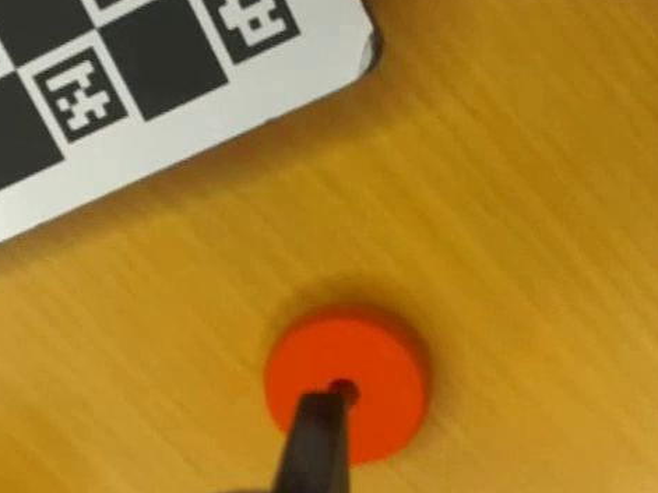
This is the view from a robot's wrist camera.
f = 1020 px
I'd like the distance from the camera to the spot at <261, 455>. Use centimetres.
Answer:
24.8
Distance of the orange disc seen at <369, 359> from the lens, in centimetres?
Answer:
22.4
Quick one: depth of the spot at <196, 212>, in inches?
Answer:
9.2
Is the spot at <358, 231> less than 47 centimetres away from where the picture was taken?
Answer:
Yes.
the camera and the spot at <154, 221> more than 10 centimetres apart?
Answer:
Yes.
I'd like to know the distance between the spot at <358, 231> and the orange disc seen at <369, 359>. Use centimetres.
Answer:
2.9
